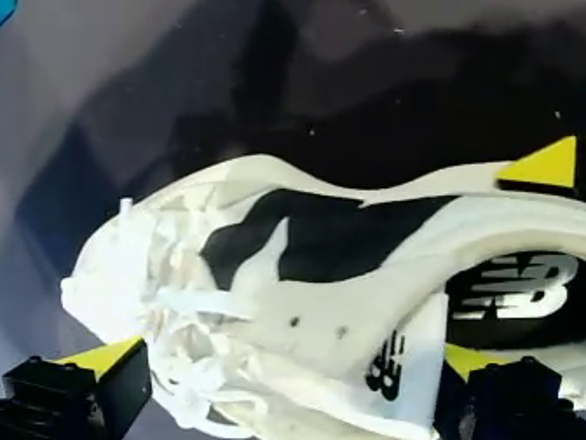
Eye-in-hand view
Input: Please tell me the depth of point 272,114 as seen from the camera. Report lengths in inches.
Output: Approximately 7.2 inches.
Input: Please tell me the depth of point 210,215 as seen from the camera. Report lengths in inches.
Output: Approximately 6.0 inches.
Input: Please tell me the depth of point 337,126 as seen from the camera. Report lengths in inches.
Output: Approximately 6.9 inches.
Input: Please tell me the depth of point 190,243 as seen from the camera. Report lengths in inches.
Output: Approximately 5.8 inches.
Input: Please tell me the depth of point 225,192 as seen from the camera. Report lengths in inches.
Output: Approximately 6.3 inches.
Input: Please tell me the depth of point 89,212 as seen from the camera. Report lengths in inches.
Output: Approximately 9.2 inches.
